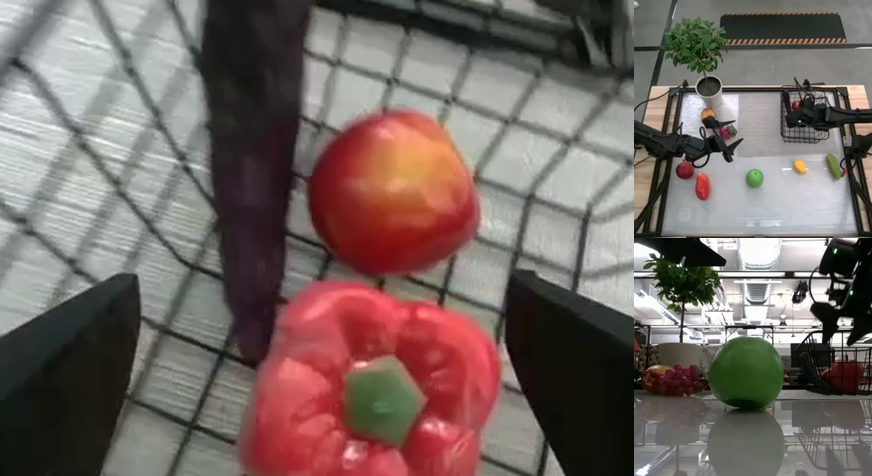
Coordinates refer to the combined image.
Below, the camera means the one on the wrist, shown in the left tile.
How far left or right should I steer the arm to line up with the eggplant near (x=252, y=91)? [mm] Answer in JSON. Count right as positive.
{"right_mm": -20}

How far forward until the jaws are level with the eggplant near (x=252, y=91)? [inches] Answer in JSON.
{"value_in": 3.5}

